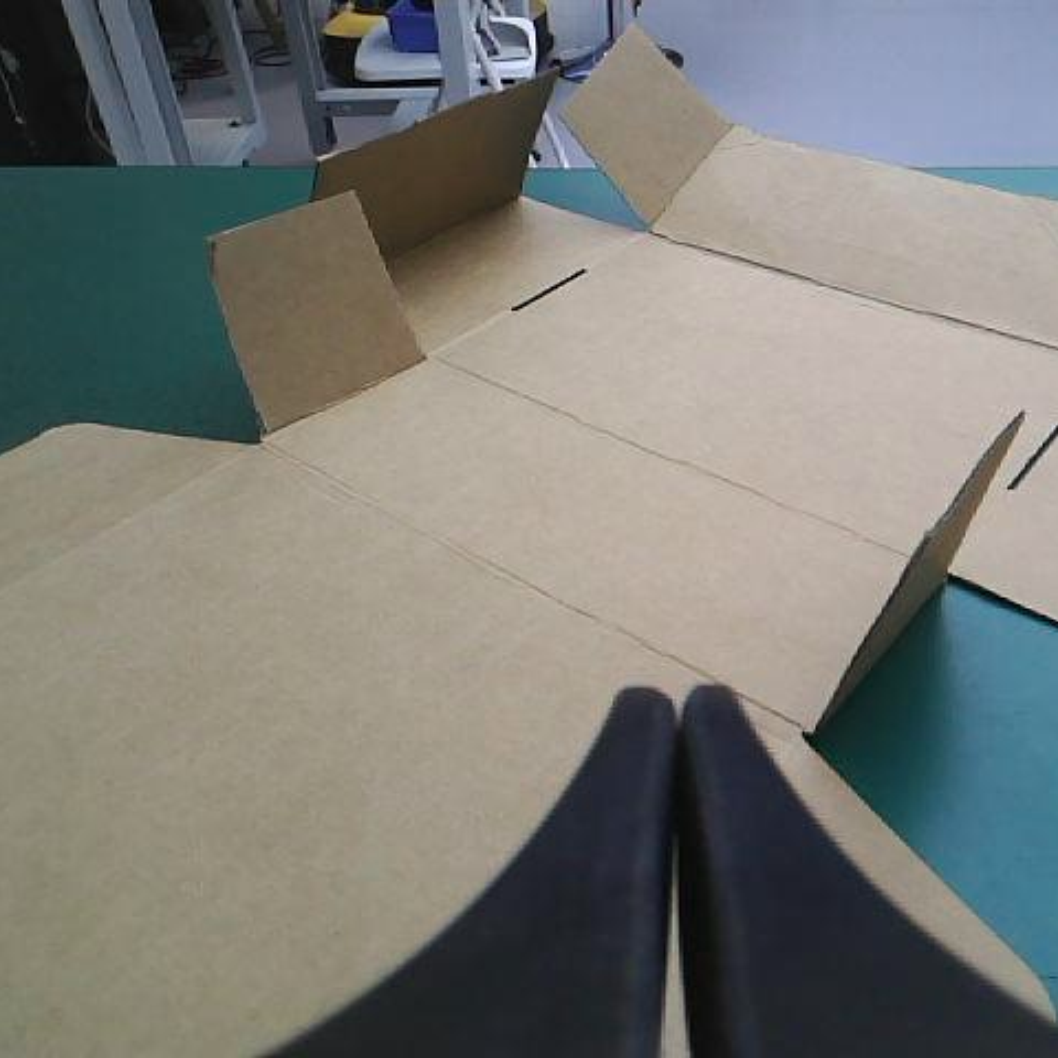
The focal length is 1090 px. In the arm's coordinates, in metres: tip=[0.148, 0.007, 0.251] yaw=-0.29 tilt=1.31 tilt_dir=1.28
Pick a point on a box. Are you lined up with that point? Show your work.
Box: pixel (726, 419)
Where the gripper would land if it went straight down: below the image
Gap right in the image: about 0.027 m
Gap up in the image: about 0.329 m
Image right, in the arm's axes = (cos(yaw), sin(yaw)) = (cos(-0.29), sin(-0.29)) = (0.958, -0.286)
Image up, in the arm's axes = (-sin(yaw), cos(yaw)) = (0.286, 0.958)
Move = gap right * image right + gap up * image up = 0.027 * (0.958, -0.286) + 0.329 * (0.286, 0.958) = (0.120, 0.307) m
Target = tip + move = (0.148, 0.007) + (0.120, 0.307) = (0.268, 0.314) m
Distance to move = sqrt(0.120^2 + 0.307^2) = 0.330 m
Lined up (within 0.02 m)? 0.330 >= 0.02, so no
